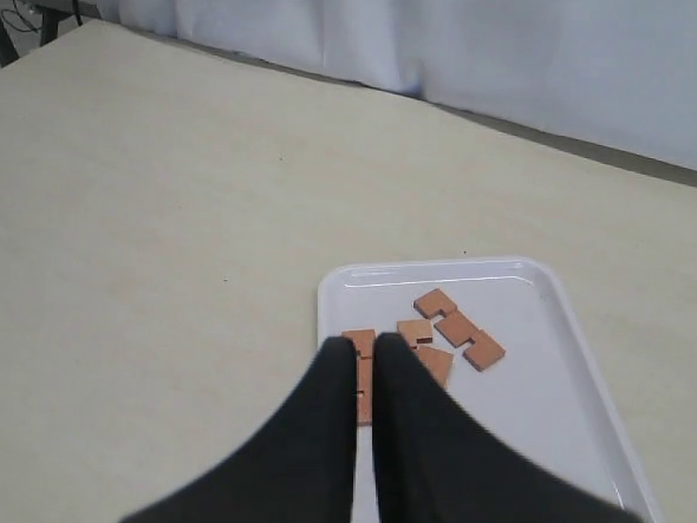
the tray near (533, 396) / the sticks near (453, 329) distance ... 7.3cm.
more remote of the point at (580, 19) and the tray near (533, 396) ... The point at (580, 19).
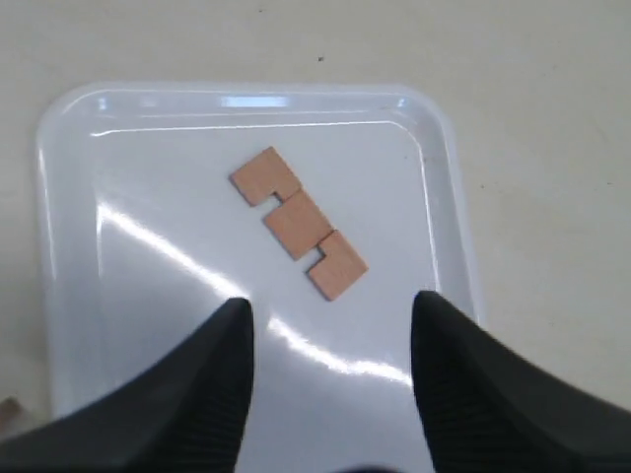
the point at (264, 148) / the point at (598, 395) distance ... 22.8cm.
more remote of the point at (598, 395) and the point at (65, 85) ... The point at (598, 395).
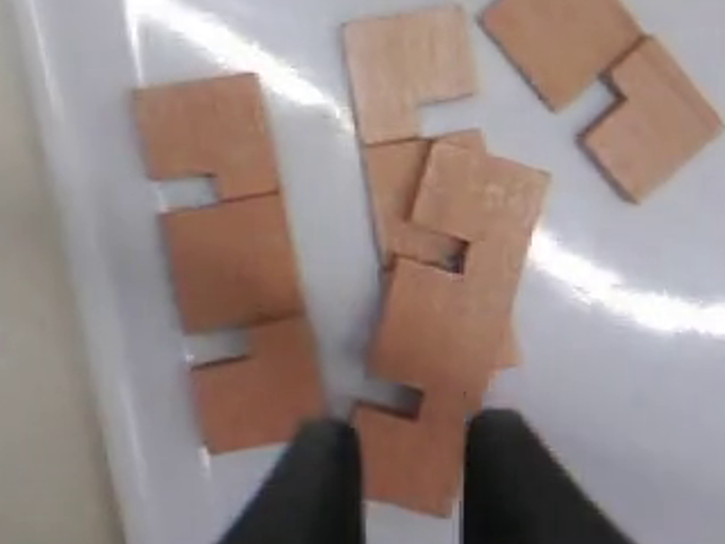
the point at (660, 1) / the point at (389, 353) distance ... 9.3cm.
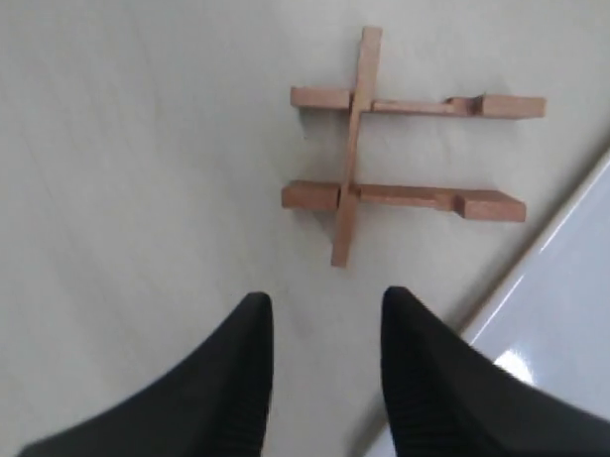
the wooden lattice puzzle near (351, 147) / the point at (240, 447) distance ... 10.5cm.
